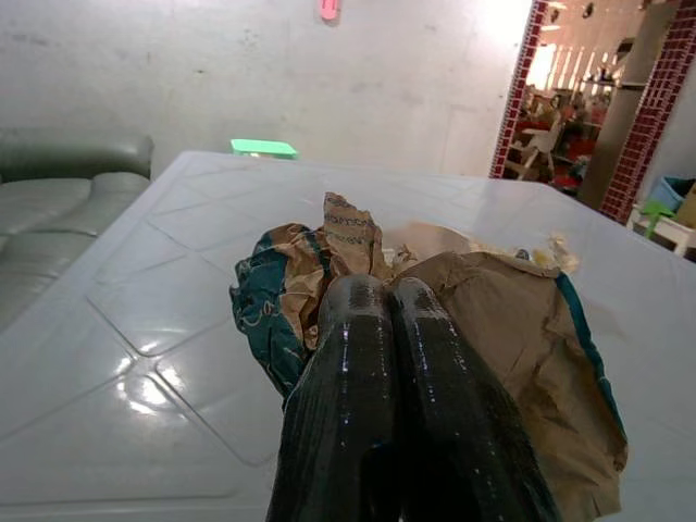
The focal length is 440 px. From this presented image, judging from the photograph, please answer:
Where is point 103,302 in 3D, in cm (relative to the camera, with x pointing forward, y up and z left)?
(33.1, -3.1, 18.6)

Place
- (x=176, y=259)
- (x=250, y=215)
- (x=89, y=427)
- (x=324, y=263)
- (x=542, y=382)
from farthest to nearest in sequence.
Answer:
1. (x=250, y=215)
2. (x=176, y=259)
3. (x=89, y=427)
4. (x=324, y=263)
5. (x=542, y=382)

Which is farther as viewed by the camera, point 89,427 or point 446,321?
point 89,427

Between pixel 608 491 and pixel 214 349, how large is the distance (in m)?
0.25

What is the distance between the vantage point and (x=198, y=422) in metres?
0.23

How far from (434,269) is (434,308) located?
0.138 feet

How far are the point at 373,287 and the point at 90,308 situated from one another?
0.30 meters

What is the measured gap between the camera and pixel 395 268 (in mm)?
138

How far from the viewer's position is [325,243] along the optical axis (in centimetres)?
13.4

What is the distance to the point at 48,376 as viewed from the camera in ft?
0.82

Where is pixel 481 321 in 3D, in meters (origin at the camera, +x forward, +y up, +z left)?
(0.112, -0.015, -0.033)

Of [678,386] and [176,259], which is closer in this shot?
[678,386]

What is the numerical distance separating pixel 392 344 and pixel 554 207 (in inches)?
33.33

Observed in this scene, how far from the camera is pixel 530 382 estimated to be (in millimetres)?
106

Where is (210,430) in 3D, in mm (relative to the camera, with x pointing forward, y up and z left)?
(230, -88, 73)

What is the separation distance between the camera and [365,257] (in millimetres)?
135

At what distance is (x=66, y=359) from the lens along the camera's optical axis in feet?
0.87

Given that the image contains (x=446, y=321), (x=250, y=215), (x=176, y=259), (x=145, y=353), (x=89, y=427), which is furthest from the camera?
(x=250, y=215)

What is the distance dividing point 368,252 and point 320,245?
15mm

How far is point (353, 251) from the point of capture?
13.5 cm

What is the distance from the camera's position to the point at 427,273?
0.401ft

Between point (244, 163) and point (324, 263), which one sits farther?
point (244, 163)

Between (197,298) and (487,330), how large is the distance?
0.29 meters
